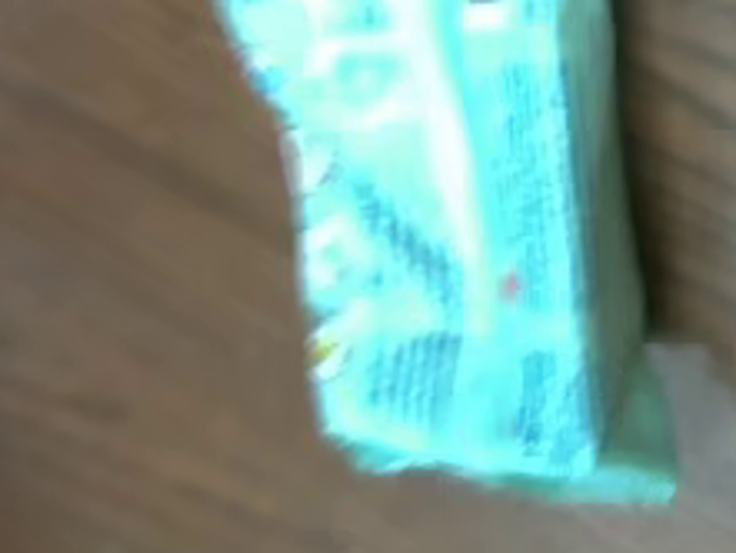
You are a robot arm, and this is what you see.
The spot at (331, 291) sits 8.3 inches from the camera.
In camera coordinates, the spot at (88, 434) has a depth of 13.8 inches.
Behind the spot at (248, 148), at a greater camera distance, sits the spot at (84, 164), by 1.6 inches.
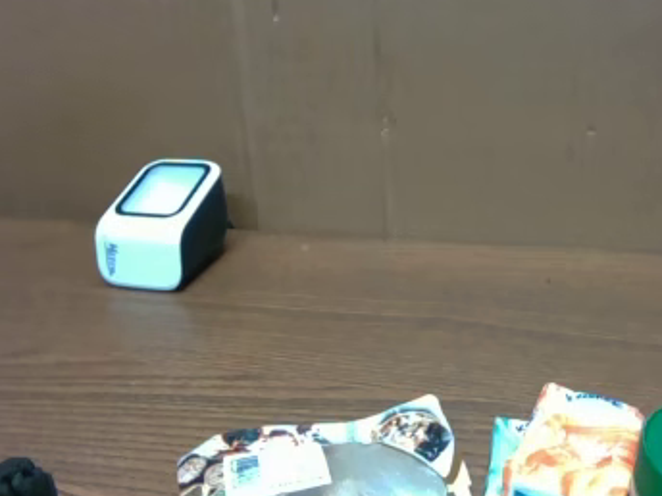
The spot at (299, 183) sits 26.8 inches from the camera.
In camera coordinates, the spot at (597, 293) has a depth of 20.4 inches.
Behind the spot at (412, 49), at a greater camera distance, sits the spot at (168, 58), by 3.5 inches.
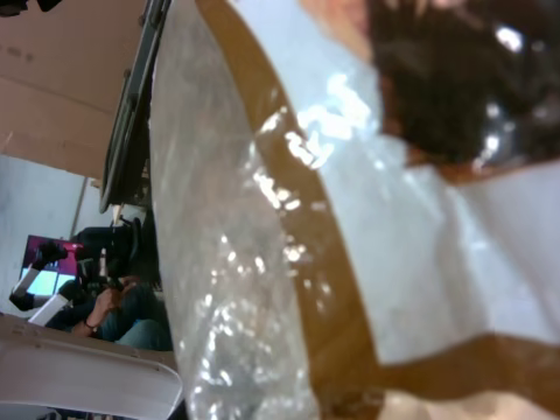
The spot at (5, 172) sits 134.2 inches from the camera.
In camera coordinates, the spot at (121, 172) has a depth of 18.6 inches.
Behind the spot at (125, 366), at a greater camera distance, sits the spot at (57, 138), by 13.8 inches.
